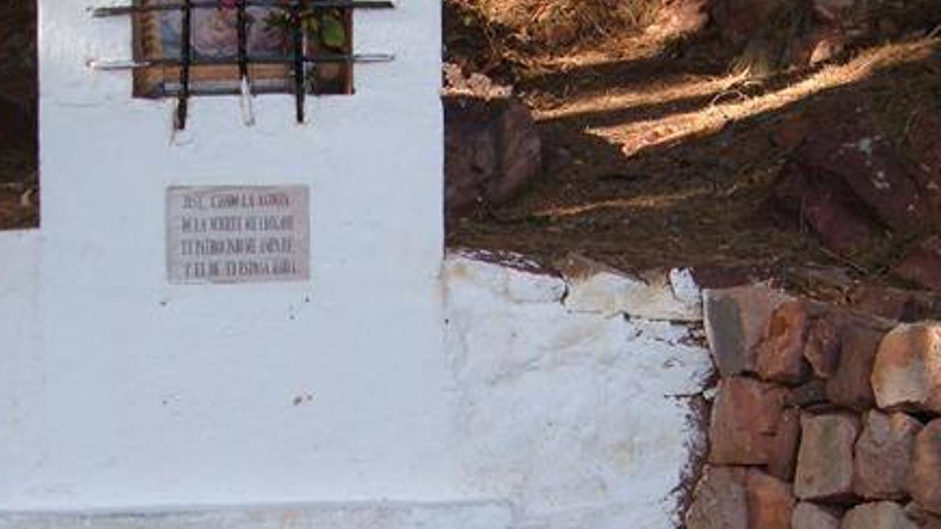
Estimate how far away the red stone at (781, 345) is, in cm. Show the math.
Endpoints: (787, 298), (782, 381)
Real size ≈ 25.9 cm
Size in the image = √((787 - 782)² + (381 - 298)²) = 83 px
Focal length ≈ 1620 px
Depth = focal length × real size / size in the image = 1620 × 25.9 / 83 = 505.5 cm
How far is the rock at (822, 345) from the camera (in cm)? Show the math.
Endpoints: (827, 313), (818, 378)
Real size ≈ 19.9 cm
Size in the image = √((827 - 818)² + (378 - 313)²) = 66 px
Depth = focal length × real size / size in the image = 1620 × 19.9 / 66 = 488.5 cm
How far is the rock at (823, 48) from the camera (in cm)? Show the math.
Endpoints: (809, 54), (845, 44)
Real size ≈ 20.2 cm
Size in the image = √((845 - 809)² + (54 - 44)²) = 37 px
Depth = focal length × real size / size in the image = 1620 × 20.2 / 37 = 884.4 cm
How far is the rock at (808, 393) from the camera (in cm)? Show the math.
Endpoints: (786, 400), (825, 388)
Real size ≈ 12.5 cm
Size in the image = √((825 - 786)² + (400 - 388)²) = 41 px
Depth = focal length × real size / size in the image = 1620 × 12.5 / 41 = 493.9 cm
